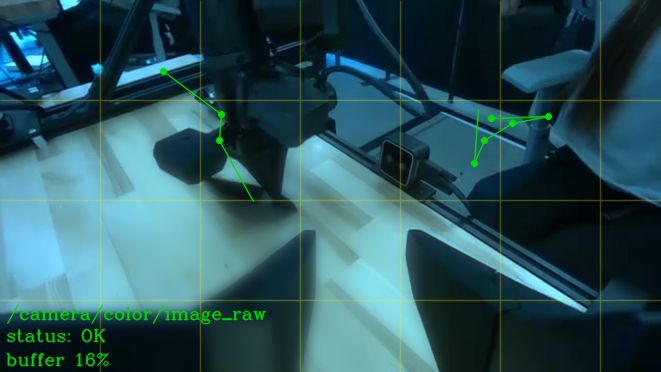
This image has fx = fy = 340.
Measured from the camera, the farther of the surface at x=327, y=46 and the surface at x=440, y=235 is the surface at x=440, y=235.
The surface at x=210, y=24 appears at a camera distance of twenty-five centimetres.
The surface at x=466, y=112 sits two hundred four centimetres from the camera.
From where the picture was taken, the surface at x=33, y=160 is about forty-five centimetres away.
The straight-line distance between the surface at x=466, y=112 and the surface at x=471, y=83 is seventeen centimetres.
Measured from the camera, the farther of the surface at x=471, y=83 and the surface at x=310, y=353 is the surface at x=471, y=83.
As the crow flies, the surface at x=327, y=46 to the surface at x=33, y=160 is forty-six centimetres.
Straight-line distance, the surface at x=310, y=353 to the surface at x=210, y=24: twenty-five centimetres.
